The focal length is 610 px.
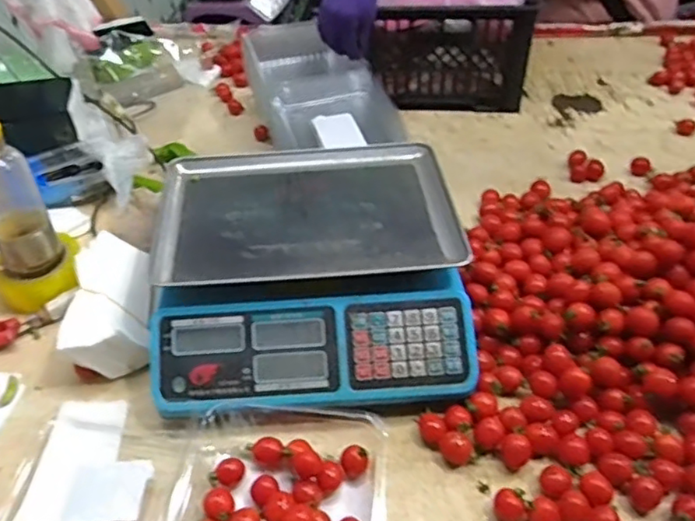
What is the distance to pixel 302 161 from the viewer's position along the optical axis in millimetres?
782

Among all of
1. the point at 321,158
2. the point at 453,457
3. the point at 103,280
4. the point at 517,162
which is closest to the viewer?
the point at 453,457

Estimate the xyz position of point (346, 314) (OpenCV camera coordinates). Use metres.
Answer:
(-0.003, 0.057, 0.628)

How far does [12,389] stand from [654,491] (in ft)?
2.161

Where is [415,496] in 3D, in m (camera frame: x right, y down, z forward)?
(0.063, 0.223, 0.570)

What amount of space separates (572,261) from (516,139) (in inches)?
15.86

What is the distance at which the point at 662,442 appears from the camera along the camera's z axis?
585mm

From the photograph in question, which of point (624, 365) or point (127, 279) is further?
point (127, 279)

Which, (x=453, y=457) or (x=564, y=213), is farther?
(x=564, y=213)

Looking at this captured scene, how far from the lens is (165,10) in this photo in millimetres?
2056

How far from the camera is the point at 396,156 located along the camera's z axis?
0.797 m

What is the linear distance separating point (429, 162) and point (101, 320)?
0.440m

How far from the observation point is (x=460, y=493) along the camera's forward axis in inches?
22.56

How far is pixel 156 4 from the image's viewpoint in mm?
1983

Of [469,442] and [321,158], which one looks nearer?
[469,442]

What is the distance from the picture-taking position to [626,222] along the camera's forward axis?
2.516 feet

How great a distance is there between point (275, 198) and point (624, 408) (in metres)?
0.439

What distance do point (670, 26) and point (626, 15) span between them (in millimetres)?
102

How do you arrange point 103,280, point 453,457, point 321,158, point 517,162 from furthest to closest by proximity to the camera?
point 517,162 → point 321,158 → point 103,280 → point 453,457

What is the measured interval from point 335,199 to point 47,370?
39.3 centimetres

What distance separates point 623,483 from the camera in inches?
22.47

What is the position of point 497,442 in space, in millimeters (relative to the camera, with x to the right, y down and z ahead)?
(143, 176, 591)

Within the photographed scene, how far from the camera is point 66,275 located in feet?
2.499
